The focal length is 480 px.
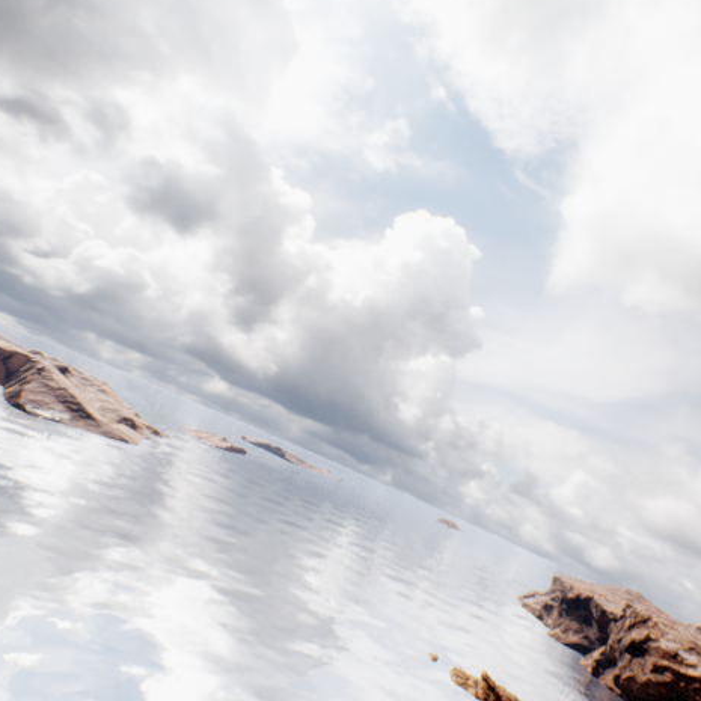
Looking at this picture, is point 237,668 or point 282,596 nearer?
point 237,668

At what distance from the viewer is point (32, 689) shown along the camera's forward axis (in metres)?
34.4

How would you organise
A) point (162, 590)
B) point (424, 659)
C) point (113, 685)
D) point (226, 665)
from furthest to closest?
point (424, 659)
point (162, 590)
point (226, 665)
point (113, 685)

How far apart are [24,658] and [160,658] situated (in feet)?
34.0

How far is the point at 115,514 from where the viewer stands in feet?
243

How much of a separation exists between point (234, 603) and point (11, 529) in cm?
2536

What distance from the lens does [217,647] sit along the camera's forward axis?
4883 cm

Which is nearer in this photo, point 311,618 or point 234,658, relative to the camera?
point 234,658

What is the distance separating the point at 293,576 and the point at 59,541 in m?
34.9

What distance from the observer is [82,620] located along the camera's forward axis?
44.4m

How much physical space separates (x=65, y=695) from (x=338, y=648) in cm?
3259

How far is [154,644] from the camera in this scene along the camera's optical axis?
148 feet

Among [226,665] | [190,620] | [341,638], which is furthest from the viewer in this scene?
[341,638]

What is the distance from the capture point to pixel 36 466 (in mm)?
81573

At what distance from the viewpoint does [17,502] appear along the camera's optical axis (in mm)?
64038

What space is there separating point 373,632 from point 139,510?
40.7 m

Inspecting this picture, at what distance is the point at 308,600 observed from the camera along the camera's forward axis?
71.3m

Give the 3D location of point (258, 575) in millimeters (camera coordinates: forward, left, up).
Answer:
(73331, 12766, -32548)

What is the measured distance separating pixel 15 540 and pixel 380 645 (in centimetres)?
4459

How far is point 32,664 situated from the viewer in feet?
121

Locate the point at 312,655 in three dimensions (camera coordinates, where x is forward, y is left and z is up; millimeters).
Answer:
(55048, 3659, -33218)

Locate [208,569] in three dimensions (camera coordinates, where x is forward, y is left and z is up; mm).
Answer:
(67799, 18331, -29036)

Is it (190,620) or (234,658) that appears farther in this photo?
(190,620)
